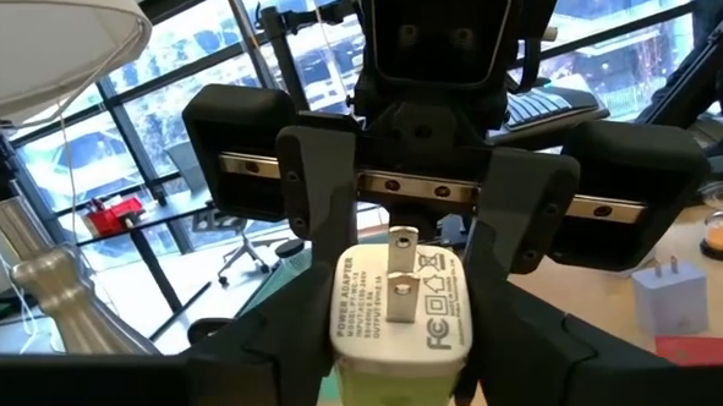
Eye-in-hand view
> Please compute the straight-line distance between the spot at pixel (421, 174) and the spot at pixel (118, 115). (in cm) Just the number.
429.5
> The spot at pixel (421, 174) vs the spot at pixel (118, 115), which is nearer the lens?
spot at pixel (421, 174)
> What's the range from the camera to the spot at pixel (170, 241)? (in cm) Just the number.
404.9
